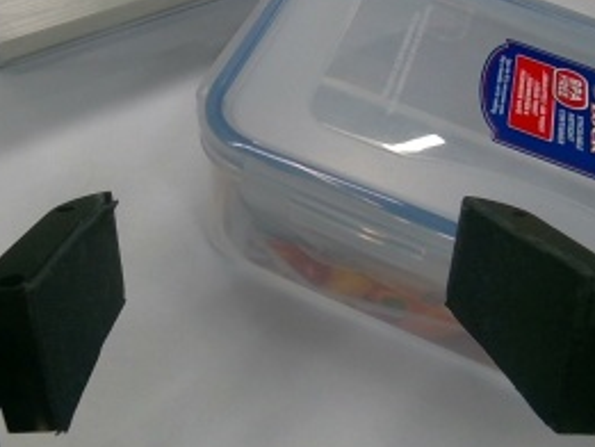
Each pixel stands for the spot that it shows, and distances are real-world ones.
Let me check the distance from pixel [28, 254] to pixel [290, 85]. Roughly is fine. Say it as you would aloud.
Ninety-three millimetres
Can you tell how far pixel [267, 283] is from the camera? Roughly is fine. Say it as you would aloud.
One hundred eighty-one millimetres
So how far away from us is pixel [190, 133] in this picture? Roughly is fine. Say it as you would aloud.
Two hundred thirteen millimetres
What's the camera depth reading for pixel [416, 432]? Roughly is fine. Say it as you would aloud.
One hundred sixty-three millimetres
Camera distance of pixel [290, 85]? Roughly is fine. Say it as you would aloud.
One hundred forty-five millimetres
Pick the nearer of pixel [28, 254] and pixel [555, 151].
Pixel [28, 254]
camera to pixel [545, 99] distance pls
Roughly is fine. Say it as you would aloud.
One hundred sixty-three millimetres
